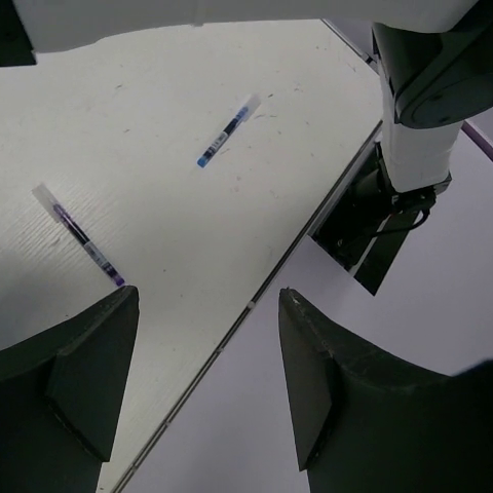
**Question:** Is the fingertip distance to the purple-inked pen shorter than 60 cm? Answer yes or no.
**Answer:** Yes

